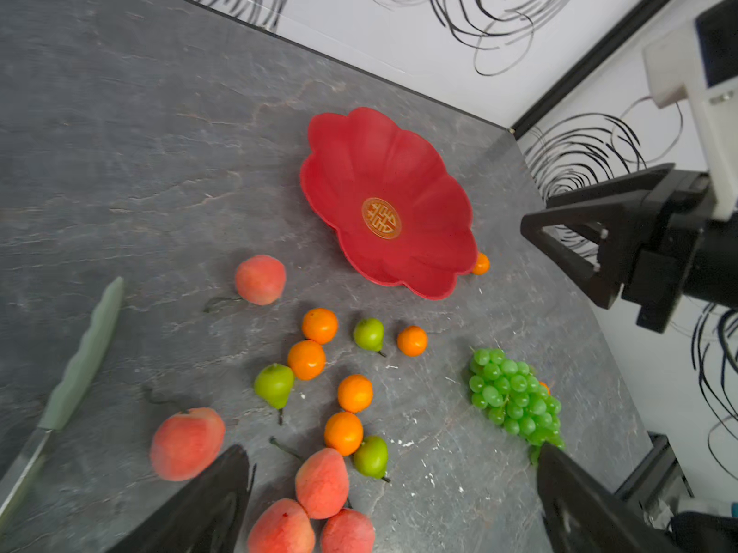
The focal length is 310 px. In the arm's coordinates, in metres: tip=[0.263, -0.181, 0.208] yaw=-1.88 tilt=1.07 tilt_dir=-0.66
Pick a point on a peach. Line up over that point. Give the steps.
Peach: at (321, 476)
Where the gripper would land: (253, 464)
Offset right in the picture ≈ 0.042 m
Offset up in the picture ≈ -0.007 m
Picture right, in the arm's axes = (cos(yaw), sin(yaw)) = (cos(-1.88), sin(-1.88)) = (-0.304, -0.953)
Picture up, in the arm's axes = (-sin(yaw), cos(yaw)) = (0.953, -0.304)
Move = offset right * picture right + offset up * picture up = 0.042 * (-0.304, -0.953) + (-0.007) * (0.953, -0.304) = (-0.019, -0.038) m
Goal = tip + move = (0.263, -0.181) + (-0.019, -0.038) = (0.244, -0.219) m
Length of the move = sqrt((-0.019)^2 + (-0.038)^2) = 0.042 m
Lined up to begin with (within 0.02 m)? 0.042 >= 0.02, so no
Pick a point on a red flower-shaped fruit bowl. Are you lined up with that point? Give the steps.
Red flower-shaped fruit bowl: at (380, 187)
Where the gripper would land: (253, 464)
Offset right in the picture ≈ 0.107 m
Offset up in the picture ≈ 0.324 m
Picture right, in the arm's axes = (cos(yaw), sin(yaw)) = (cos(-1.88), sin(-1.88)) = (-0.304, -0.953)
Picture up, in the arm's axes = (-sin(yaw), cos(yaw)) = (0.953, -0.304)
Move = offset right * picture right + offset up * picture up = 0.107 * (-0.304, -0.953) + 0.324 * (0.953, -0.304) = (0.276, -0.200) m
Goal = tip + move = (0.263, -0.181) + (0.276, -0.200) = (0.539, -0.381) m
Length of the move = sqrt(0.276^2 + (-0.200)^2) = 0.341 m
Lined up (within 0.02 m)? 0.341 >= 0.02, so no
